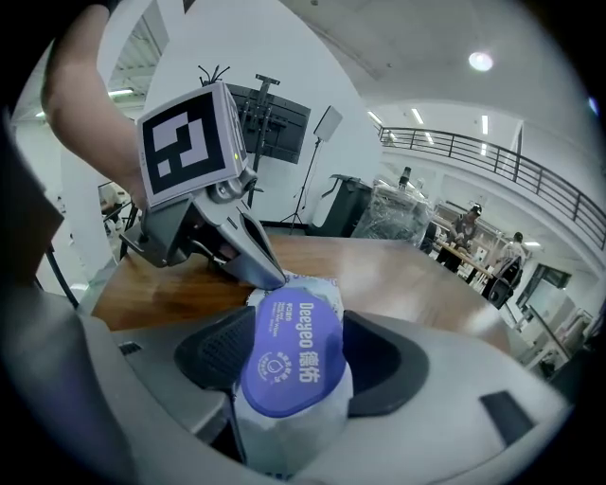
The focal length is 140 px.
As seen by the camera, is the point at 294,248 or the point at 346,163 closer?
the point at 294,248

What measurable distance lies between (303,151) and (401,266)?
183.4cm

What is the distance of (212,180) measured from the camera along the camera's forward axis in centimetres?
7.0

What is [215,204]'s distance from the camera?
92 mm

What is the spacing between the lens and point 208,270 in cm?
16.9

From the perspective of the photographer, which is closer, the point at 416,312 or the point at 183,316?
the point at 183,316

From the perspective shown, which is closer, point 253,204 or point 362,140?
point 253,204

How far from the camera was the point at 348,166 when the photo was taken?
218.8 centimetres

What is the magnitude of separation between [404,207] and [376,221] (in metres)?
0.25

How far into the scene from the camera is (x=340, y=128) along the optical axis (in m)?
1.76

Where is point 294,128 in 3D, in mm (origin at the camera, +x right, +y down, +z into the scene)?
(-66, -1188, 1266)

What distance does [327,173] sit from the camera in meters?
2.04

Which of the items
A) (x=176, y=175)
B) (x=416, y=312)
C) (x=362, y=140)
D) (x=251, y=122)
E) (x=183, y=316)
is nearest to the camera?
(x=176, y=175)

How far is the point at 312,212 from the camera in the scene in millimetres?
2268

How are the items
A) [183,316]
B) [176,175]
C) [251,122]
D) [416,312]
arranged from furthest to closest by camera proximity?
[251,122] → [416,312] → [183,316] → [176,175]

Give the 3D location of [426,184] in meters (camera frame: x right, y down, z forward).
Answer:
(3.961, -1.822, 3.483)

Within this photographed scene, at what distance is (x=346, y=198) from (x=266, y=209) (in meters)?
1.04

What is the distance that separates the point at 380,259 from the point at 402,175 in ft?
4.16

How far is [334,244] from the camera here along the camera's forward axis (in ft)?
1.13

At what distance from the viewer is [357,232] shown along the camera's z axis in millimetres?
1312

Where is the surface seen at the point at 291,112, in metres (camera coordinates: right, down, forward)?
(-0.103, -1.323, 1.162)

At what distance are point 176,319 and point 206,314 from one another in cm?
3.1

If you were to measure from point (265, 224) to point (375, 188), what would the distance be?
4.727 feet
